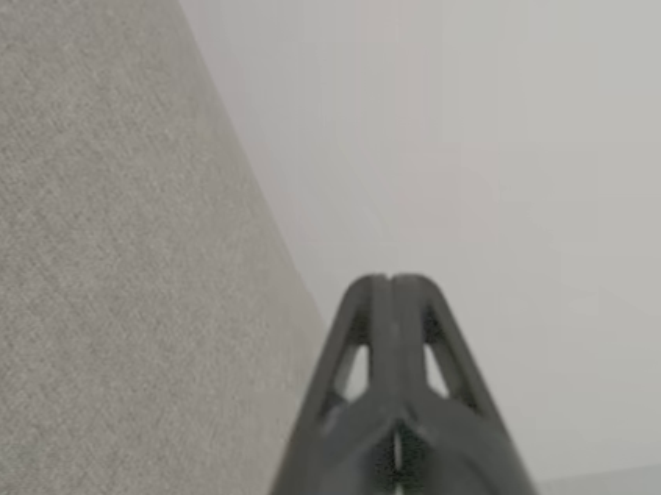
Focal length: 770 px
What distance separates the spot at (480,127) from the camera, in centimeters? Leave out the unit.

61.4

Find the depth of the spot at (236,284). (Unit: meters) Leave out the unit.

0.379

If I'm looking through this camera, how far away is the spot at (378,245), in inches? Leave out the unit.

27.7

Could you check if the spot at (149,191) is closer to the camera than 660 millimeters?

Yes

